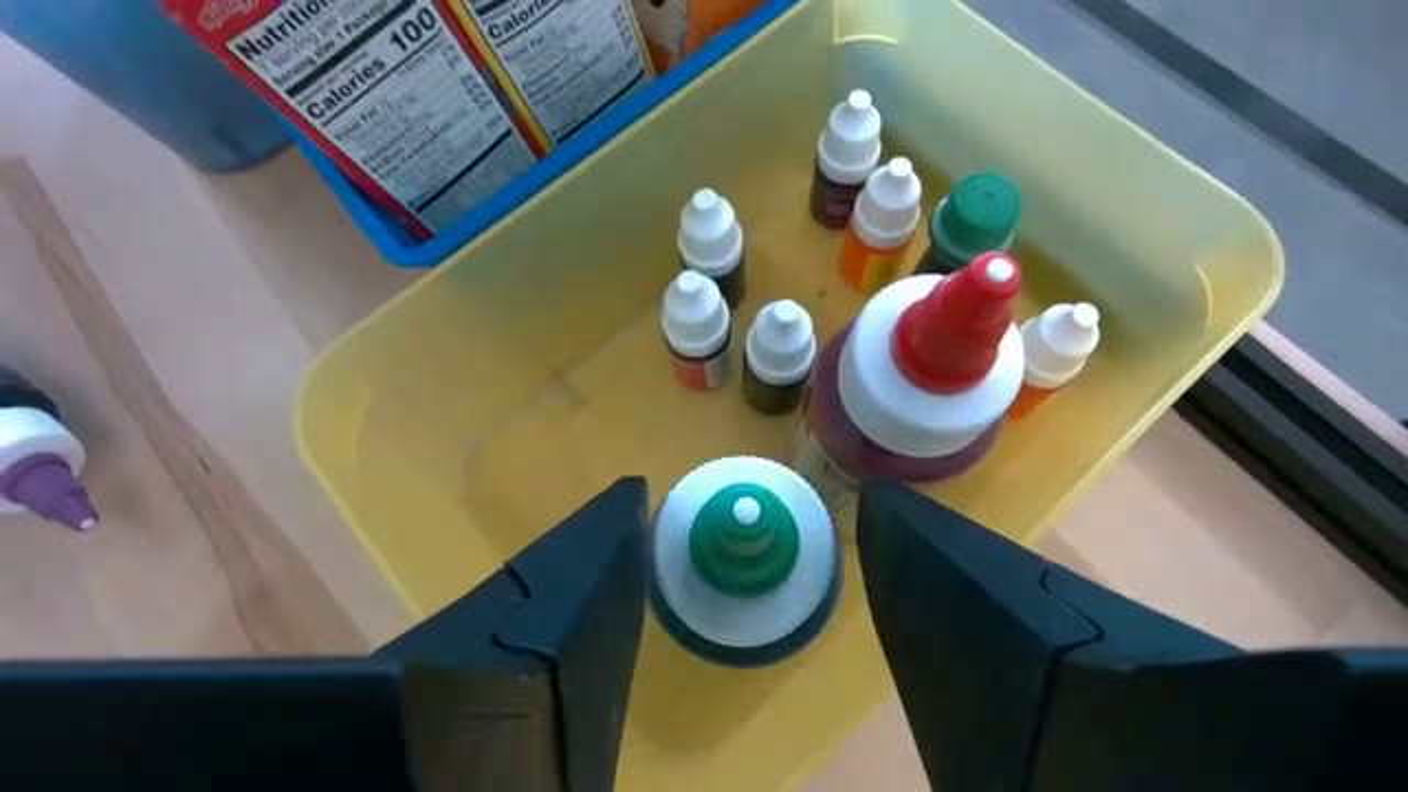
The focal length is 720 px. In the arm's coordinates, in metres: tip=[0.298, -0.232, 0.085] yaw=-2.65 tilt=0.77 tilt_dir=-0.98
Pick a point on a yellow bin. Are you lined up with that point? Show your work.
Yellow bin: at (443, 416)
Where the gripper would land if it went straight down: (767, 517)
Offset right in the image ~ -0.086 m
Offset up in the image ~ 0.044 m
Image right, in the arm's axes = (cos(yaw), sin(yaw)) = (cos(-2.65), sin(-2.65)) = (-0.882, -0.472)
Image up, in the arm's axes = (-sin(yaw), cos(yaw)) = (0.472, -0.882)
Move = offset right * image right + offset up * image up = -0.086 * (-0.882, -0.472) + 0.044 * (0.472, -0.882) = (0.097, 0.002) m
Target = tip + move = (0.298, -0.232) + (0.097, 0.002) = (0.395, -0.230) m
Distance to move = sqrt(0.097**2 + 0.002**2) = 0.097 m
Lined up (within 0.02 m)? 0.097 >= 0.02, so no
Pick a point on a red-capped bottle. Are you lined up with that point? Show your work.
Red-capped bottle: at (936, 364)
Where the gripper would land if it went straight down: (767, 517)
Offset right in the image ~ 0.025 m
Offset up in the image ~ 0.019 m
Image right, in the arm's axes = (cos(yaw), sin(yaw)) = (cos(-2.65), sin(-2.65)) = (-0.882, -0.472)
Image up, in the arm's axes = (-sin(yaw), cos(yaw)) = (0.472, -0.882)
Move = offset right * image right + offset up * image up = 0.025 * (-0.882, -0.472) + 0.019 * (0.472, -0.882) = (-0.013, -0.029) m
Target = tip + move = (0.298, -0.232) + (-0.013, -0.029) = (0.285, -0.261) m
Distance to move = sqrt((-0.013)**2 + (-0.029)**2) = 0.032 m
Lined up (within 0.02 m)? 0.032 >= 0.02, so no
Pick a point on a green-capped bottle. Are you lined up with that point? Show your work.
Green-capped bottle: at (742, 544)
Where the gripper would land if it went straight down: (767, 517)
Offset right in the image ~ -0.003 m
Offset up in the image ~ -0.006 m
Image right, in the arm's axes = (cos(yaw), sin(yaw)) = (cos(-2.65), sin(-2.65)) = (-0.882, -0.472)
Image up, in the arm's axes = (-sin(yaw), cos(yaw)) = (0.472, -0.882)
Move = offset right * image right + offset up * image up = -0.003 * (-0.882, -0.472) + (-0.006) * (0.472, -0.882) = (0.000, 0.007) m
Target = tip + move = (0.298, -0.232) + (0.000, 0.007) = (0.298, -0.225) m
Distance to move = sqrt(0.000**2 + 0.007**2) = 0.007 m
Lined up (within 0.02 m)? 0.007 < 0.02, so yes
